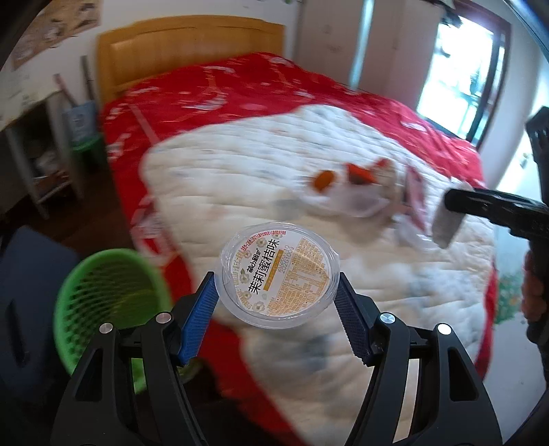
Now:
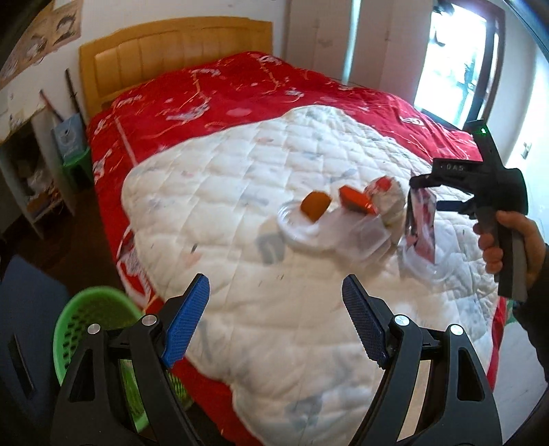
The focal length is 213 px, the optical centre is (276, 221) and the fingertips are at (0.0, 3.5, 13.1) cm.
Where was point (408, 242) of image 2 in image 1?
[403, 216]
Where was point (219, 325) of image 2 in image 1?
[236, 274]
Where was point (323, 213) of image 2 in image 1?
[331, 187]
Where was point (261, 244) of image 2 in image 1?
[278, 205]
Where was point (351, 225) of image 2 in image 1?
[356, 196]
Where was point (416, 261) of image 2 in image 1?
[410, 234]
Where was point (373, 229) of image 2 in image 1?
[374, 199]
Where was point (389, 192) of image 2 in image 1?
[387, 169]
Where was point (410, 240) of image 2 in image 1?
[405, 211]
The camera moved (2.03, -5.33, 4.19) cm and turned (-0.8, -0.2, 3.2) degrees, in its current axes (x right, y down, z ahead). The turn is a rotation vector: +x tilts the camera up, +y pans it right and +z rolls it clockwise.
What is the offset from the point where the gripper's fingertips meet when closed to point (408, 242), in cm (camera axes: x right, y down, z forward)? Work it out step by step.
In image 1: (403, 216)
Lens distortion: too large to triangulate
Depth by eye ~ 22.7 cm
Right of the camera ~ 16.4 cm
Down from the camera ~ 2.6 cm
Offset = (right, down, depth) - fingertips = (16.4, 2.6, 22.7) - (0.0, 3.5, 13.1) = (16.4, -0.9, 9.6) cm
If I closed now, would that point be between the fingertips? no
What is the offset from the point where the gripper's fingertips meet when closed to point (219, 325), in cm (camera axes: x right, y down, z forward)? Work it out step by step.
In image 1: (236, 274)
Lens distortion: too large to triangulate
Depth by eye ~ 19.3 cm
Right of the camera ~ -5.8 cm
Down from the camera ~ 10.6 cm
Offset = (right, down, depth) - fingertips = (-5.8, 10.6, 19.3) - (0.0, 3.5, 13.1) = (-5.8, 7.1, 6.2) cm
If I closed now, would that point be between the fingertips? no
